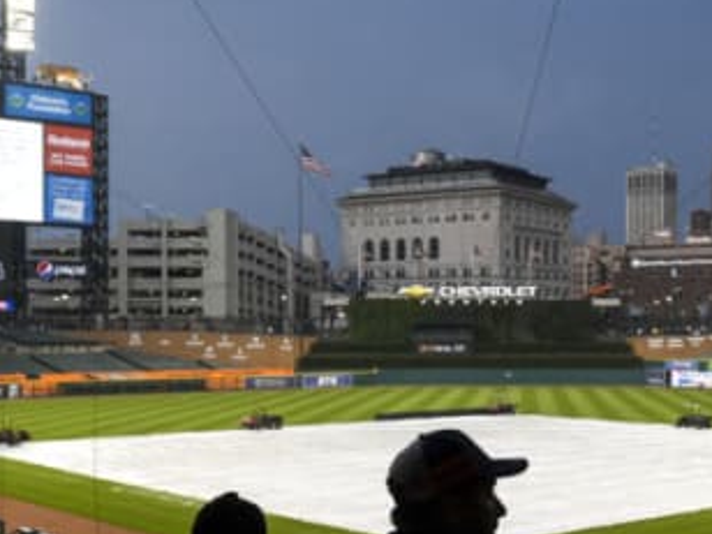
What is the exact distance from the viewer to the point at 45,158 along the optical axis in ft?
236

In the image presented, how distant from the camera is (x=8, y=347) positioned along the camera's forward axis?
245 ft

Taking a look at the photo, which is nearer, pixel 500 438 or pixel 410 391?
pixel 500 438

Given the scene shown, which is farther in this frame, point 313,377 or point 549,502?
point 313,377

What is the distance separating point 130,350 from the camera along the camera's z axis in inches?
3174

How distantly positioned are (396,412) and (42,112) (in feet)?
112

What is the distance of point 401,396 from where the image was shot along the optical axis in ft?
219

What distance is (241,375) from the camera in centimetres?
7317

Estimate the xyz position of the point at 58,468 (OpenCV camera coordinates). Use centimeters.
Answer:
(-1009, 693, 3563)

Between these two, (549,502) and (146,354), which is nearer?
(549,502)

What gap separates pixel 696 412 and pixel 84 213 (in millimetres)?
44450

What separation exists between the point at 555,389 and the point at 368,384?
1359 cm

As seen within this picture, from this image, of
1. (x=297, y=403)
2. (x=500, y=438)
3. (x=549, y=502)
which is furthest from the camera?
(x=297, y=403)

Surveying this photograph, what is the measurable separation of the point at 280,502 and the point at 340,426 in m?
20.7

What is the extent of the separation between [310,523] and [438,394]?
44.1 meters

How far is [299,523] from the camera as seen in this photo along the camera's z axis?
25.4m

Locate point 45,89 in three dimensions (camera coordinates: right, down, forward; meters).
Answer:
(-21.14, -12.17, 72.63)

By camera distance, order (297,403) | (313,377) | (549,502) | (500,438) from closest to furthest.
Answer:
(549,502) → (500,438) → (297,403) → (313,377)

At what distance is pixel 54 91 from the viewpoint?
72947 millimetres

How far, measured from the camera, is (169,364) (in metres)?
78.4

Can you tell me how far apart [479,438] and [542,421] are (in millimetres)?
7777

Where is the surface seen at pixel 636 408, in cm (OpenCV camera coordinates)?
(1615, 810, 5641)
